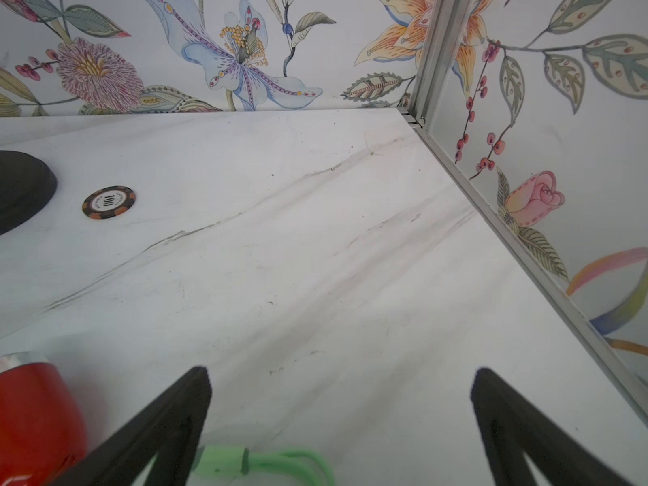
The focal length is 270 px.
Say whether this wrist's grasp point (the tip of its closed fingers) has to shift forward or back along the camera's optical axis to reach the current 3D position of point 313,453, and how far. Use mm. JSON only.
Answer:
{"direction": "forward", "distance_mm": 52}

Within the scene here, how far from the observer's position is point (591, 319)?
25.9 cm

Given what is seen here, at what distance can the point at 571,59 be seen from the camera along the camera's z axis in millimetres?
247

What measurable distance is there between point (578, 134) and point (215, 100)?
45.6 centimetres

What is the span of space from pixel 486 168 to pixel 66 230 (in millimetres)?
475

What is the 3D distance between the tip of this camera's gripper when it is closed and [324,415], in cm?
7.9

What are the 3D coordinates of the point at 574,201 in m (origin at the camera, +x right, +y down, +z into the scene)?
(0.259, -0.040, 0.262)

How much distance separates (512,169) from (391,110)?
196 millimetres

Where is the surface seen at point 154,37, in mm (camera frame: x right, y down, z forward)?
(-212, -241, 347)

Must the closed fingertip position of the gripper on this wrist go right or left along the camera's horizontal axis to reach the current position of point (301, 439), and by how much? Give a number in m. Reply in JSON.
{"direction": "left", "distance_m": 0.019}

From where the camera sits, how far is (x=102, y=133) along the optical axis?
335mm

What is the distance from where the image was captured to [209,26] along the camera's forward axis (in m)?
0.350

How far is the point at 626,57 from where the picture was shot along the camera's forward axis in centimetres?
20.7

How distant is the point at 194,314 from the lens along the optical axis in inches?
7.79

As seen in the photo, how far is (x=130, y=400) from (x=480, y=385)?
18.1 cm

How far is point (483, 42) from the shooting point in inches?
13.74

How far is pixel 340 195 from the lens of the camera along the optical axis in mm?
287

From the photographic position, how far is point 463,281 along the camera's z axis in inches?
8.81

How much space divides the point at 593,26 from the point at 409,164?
0.650 ft

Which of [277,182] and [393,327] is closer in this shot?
[393,327]

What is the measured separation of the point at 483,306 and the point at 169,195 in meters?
0.297

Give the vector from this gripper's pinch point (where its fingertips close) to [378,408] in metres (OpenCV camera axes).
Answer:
(0.026, 0.045, 0.067)

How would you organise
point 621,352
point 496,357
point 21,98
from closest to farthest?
point 496,357, point 621,352, point 21,98

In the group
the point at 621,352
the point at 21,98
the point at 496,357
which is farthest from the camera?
the point at 21,98

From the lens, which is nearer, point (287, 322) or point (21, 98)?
point (287, 322)

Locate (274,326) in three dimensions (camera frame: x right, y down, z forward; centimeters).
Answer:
(-3.4, 5.3, 19.4)

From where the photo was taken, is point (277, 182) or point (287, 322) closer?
point (287, 322)
